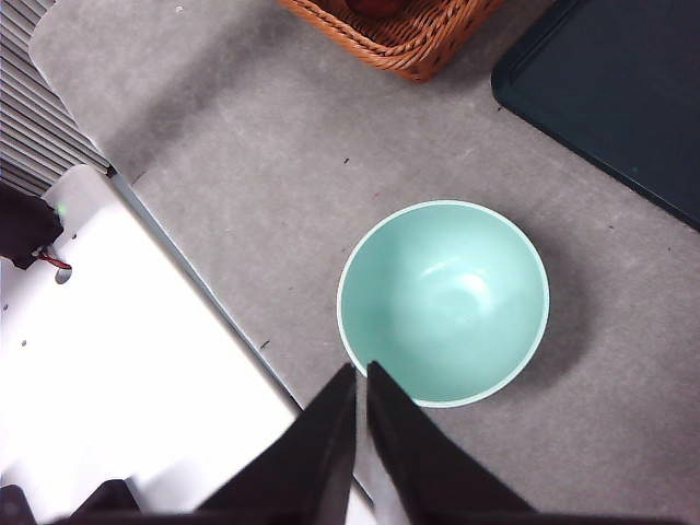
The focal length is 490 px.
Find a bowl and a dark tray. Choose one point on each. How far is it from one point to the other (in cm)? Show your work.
Bowl: at (443, 301), depth ≈ 33.2 cm
Dark tray: at (613, 89), depth ≈ 33.9 cm
Difference across the image ≈ 18.6 cm
Depth difference = 33.9 - 33.2 = 0.7 cm
Distance = √(difference across the image² + depth difference²) = √(18.6² + 0.7²) = 18.6 cm
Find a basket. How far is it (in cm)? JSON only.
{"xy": [405, 26], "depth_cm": 41.2}
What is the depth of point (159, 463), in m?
0.36
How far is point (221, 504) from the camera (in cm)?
6.8
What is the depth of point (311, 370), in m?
0.35
